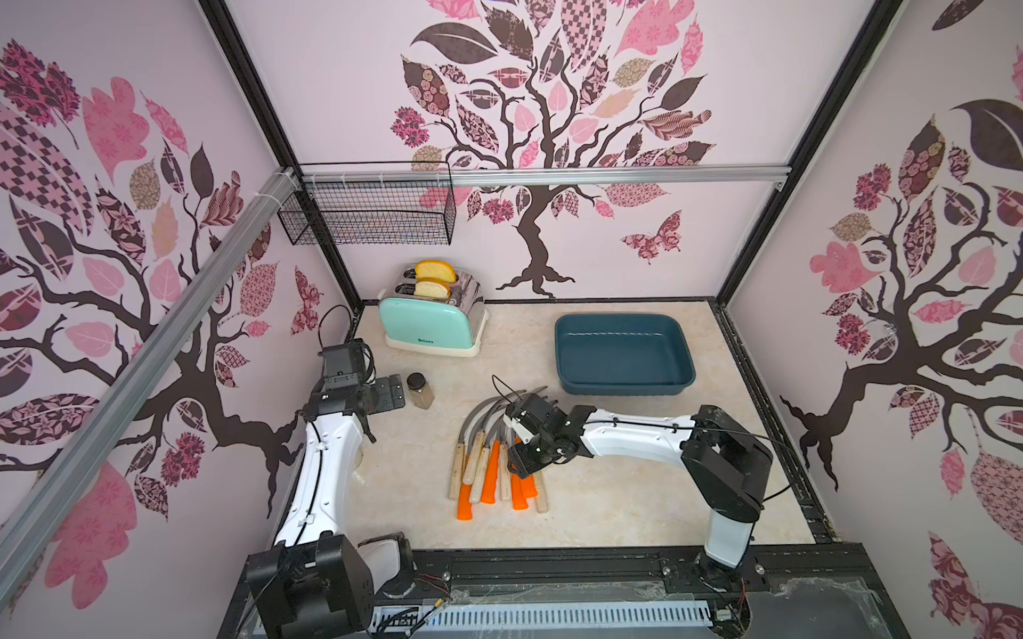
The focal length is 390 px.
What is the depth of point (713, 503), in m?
0.504
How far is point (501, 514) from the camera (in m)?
0.835
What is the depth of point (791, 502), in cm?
84.4
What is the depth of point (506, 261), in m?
1.188
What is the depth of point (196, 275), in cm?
66.6
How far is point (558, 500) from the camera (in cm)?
85.0
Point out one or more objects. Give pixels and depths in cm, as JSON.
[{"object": "black wire basket", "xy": [319, 214], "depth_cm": 99.4}, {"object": "orange handle sickle", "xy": [465, 503], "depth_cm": 83.1}, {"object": "yellow bread slice", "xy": [436, 270], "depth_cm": 102.7}, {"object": "pale bread slice", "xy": [425, 288], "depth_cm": 99.6}, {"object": "black lid spice jar", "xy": [423, 398], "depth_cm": 95.7}]
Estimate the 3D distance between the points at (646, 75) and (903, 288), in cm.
62.8
